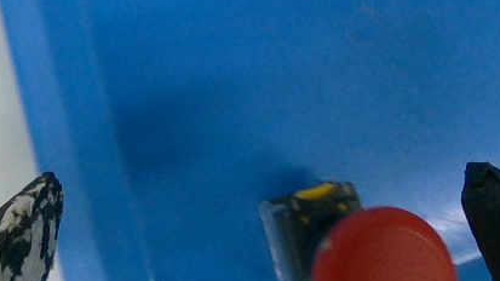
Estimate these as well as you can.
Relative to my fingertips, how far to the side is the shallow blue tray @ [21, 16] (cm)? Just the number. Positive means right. -7.7
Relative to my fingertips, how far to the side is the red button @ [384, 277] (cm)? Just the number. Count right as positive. 2.9
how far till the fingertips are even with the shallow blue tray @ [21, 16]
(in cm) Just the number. 7.9
